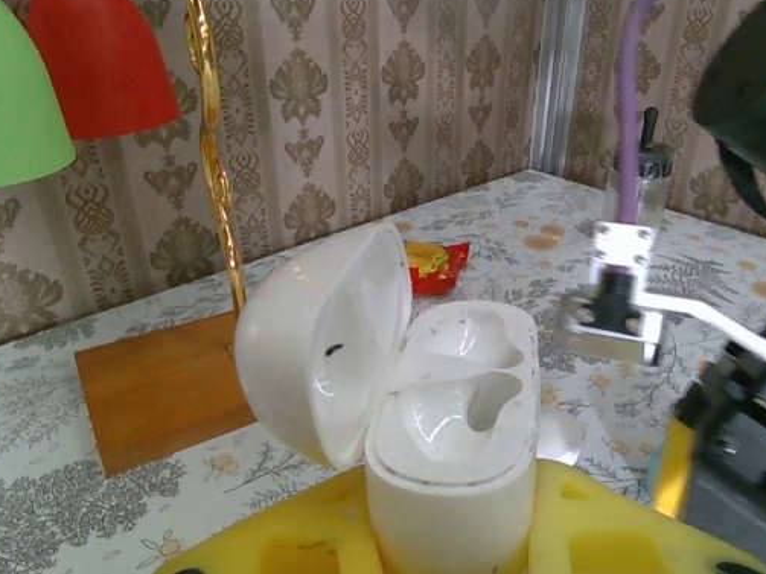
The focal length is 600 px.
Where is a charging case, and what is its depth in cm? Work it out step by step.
Location: (428, 399)
Edge pixels: (300, 255), (528, 529)
Apparent span = sqrt((528 - 300)^2 + (529 - 255)^2) = 356 px
Physical span ≈ 4.4 cm
Depth = focal length * physical span / apparent span = 600 * 4.4 / 356 = 7.4 cm
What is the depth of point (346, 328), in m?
0.077
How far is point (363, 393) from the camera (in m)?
0.076
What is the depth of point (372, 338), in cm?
8.4
